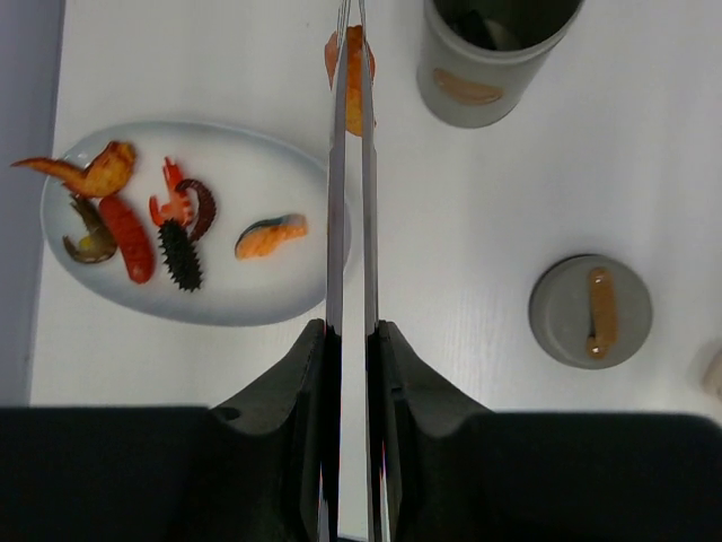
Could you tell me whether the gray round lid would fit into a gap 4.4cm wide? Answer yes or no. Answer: No.
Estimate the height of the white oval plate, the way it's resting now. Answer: It stands 3.1cm high.
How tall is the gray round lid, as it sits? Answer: It stands 3.4cm high.
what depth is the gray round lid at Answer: I'd say 39.7cm.
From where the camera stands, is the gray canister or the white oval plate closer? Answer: The closer one is the gray canister.
